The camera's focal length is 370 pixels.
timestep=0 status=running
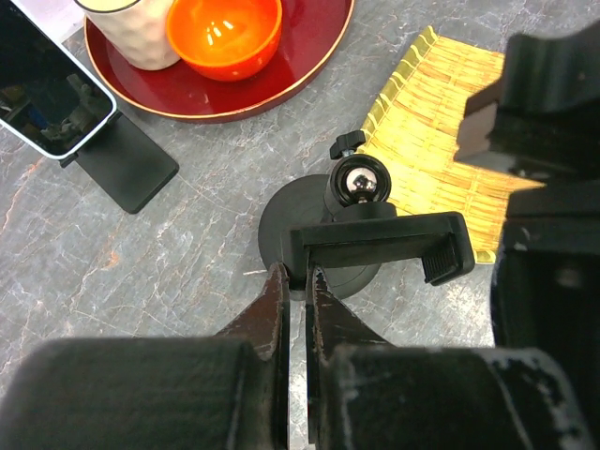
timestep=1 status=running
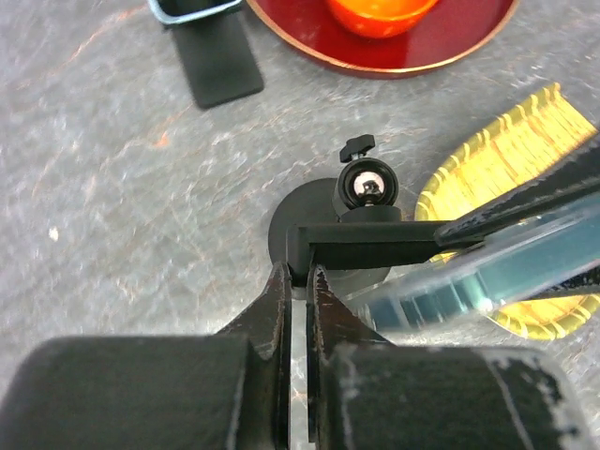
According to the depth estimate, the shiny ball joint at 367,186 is 16.9 centimeters from the camera.
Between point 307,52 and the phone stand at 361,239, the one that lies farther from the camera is point 307,52.
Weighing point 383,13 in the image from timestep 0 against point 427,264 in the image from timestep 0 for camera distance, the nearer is point 427,264 in the image from timestep 0.
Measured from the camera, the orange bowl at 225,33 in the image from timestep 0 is 37.0 centimeters away.
